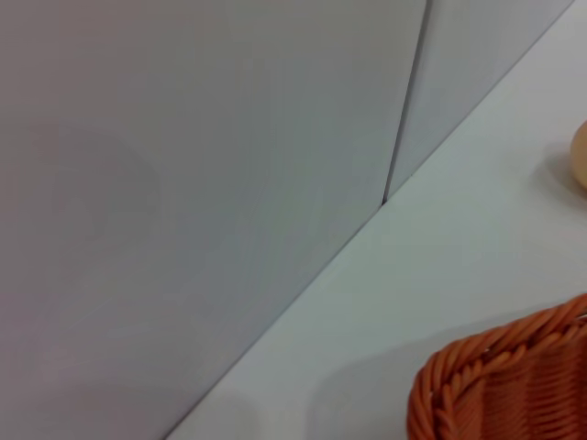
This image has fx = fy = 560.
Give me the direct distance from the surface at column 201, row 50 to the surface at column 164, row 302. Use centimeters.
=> 9.1 cm
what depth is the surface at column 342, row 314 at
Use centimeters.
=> 30.9 cm
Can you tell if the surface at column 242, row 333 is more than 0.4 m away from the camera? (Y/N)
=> N
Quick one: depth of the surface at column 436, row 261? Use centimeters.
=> 32.9 cm
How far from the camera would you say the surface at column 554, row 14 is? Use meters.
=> 0.452 m
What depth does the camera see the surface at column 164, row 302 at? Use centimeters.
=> 20.2 cm
